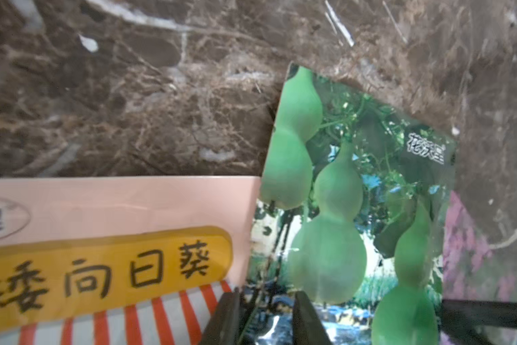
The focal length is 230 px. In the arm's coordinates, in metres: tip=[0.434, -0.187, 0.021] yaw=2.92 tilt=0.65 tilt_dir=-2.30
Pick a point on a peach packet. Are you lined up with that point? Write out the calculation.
Peach packet: at (100, 215)
Where the gripper would land if lowered straight down: (262, 304)
Gap right in the picture: about -0.061 m
Gap up in the picture: about 0.037 m
Picture right, in the arm's axes = (cos(yaw), sin(yaw)) = (cos(2.92), sin(2.92)) = (-0.976, 0.220)
Picture up, in the arm's axes = (-sin(yaw), cos(yaw)) = (-0.220, -0.976)
Move = gap right * picture right + gap up * picture up = -0.061 * (-0.976, 0.220) + 0.037 * (-0.220, -0.976) = (0.051, -0.050) m
Target = tip + move = (0.434, -0.187) + (0.051, -0.050) = (0.485, -0.237) m
Length of the move = sqrt(0.051^2 + (-0.050)^2) = 0.071 m
Lined up (within 0.02 m)? 0.071 >= 0.02, so no
